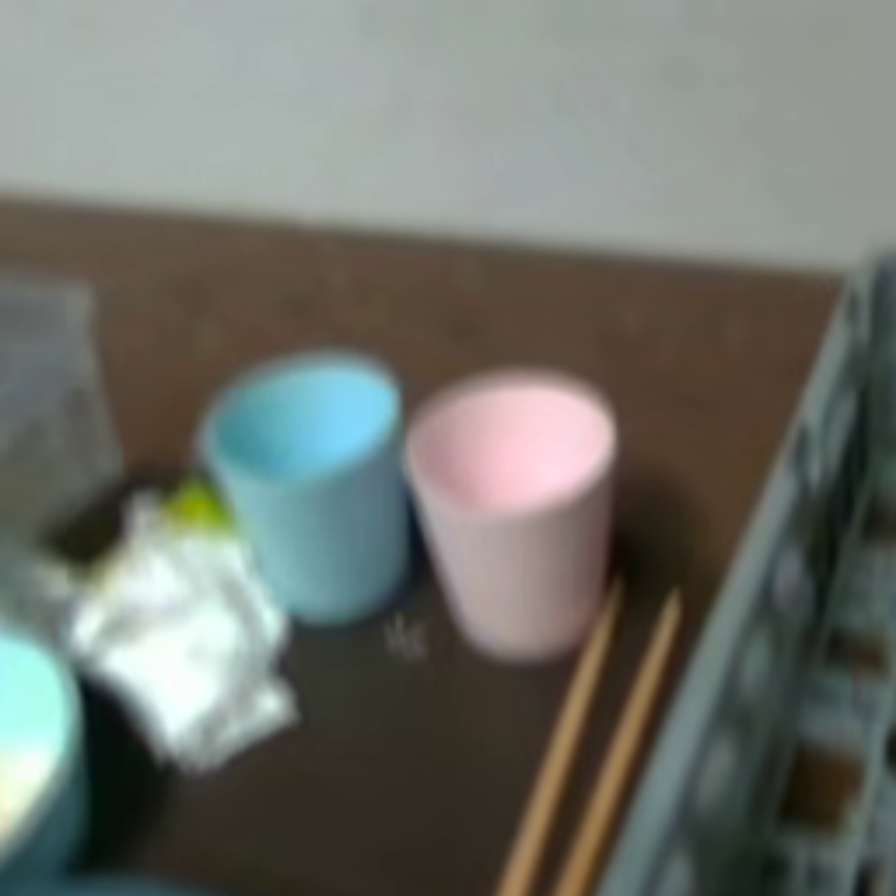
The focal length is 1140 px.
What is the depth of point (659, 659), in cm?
41.4
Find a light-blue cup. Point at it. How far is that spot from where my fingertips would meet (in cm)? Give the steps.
Where the fingertips would meet: pixel (501, 758), depth ~ 9.5 cm
Light-blue cup: pixel (299, 428), depth ~ 46.5 cm
Forward = object depth - fingertip depth = 46.5 - 9.5 = 37.0 cm
Right of the fingertips ~ -8.4 cm
Down from the fingertips ~ 0.1 cm
Distance = sqrt(forward**2 + right**2 + down**2) = sqrt(37.0**2 + (-8.4)**2 + 0.1**2) = 37.9 cm
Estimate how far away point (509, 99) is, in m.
0.686
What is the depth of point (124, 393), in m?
0.629
